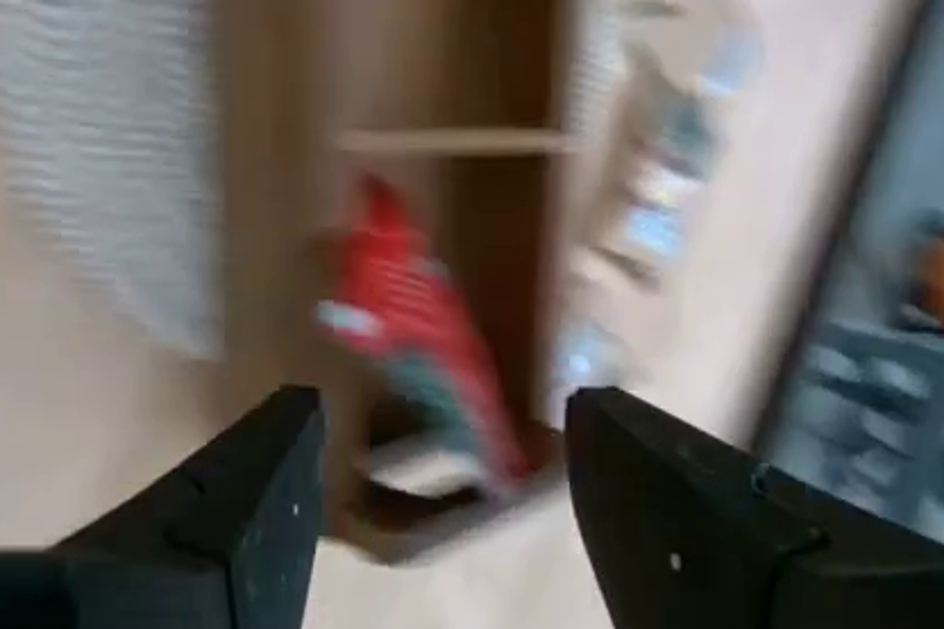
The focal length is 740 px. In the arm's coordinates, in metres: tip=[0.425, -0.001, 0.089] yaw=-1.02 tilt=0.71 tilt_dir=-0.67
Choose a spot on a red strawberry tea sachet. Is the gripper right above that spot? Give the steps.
Red strawberry tea sachet: pixel (398, 316)
Where the gripper would land: (177, 310)
Offset right in the image ≈ 0.026 m
Offset up in the image ≈ 0.004 m
Image right, in the arm's axes = (cos(yaw), sin(yaw)) = (cos(-1.02), sin(-1.02)) = (0.523, -0.852)
Image up, in the arm's axes = (-sin(yaw), cos(yaw)) = (0.852, 0.523)
Move = offset right × image right + offset up × image up = 0.026 × (0.523, -0.852) + 0.004 × (0.852, 0.523) = (0.017, -0.020) m
New position = tip + move = (0.425, -0.001) + (0.017, -0.020) = (0.442, -0.021) m
Distance to move = √(0.017² + (-0.020)²) = 0.026 m
Lined up (within 0.02 m)? 0.026 ≥ 0.02, so no
